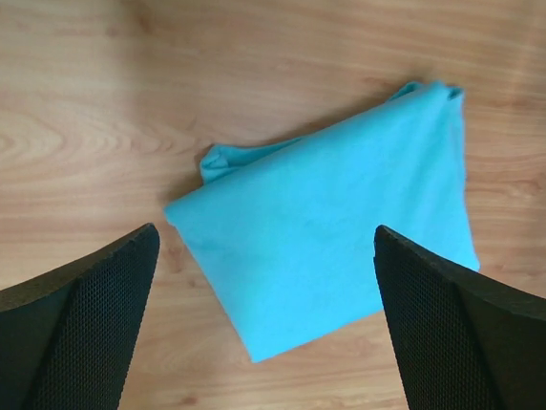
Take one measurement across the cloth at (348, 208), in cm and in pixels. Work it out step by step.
True span ≈ 23.7 cm
Edge pixels: (201, 268), (464, 161)
Apparent span = √((464 − 201)² + (268 − 161)²) = 284 px
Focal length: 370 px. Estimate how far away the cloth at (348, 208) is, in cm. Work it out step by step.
Distance from the camera = focal length × true span / apparent span = 370 × 23.7 / 284 = 30.9 cm
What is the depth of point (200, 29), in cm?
24.6
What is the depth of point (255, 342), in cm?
32.9
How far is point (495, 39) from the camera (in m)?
0.311
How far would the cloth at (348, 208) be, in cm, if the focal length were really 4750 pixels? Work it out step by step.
Distance from the camera = focal length × true span / apparent span = 4750 × 23.7 / 284 = 396.4 cm
